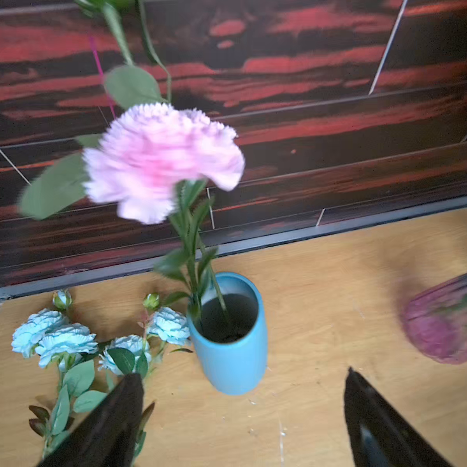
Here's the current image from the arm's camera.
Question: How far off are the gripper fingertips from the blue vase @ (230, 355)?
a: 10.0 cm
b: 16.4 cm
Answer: b

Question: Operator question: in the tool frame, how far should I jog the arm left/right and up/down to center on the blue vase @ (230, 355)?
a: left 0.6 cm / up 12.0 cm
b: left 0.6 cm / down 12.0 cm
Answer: b

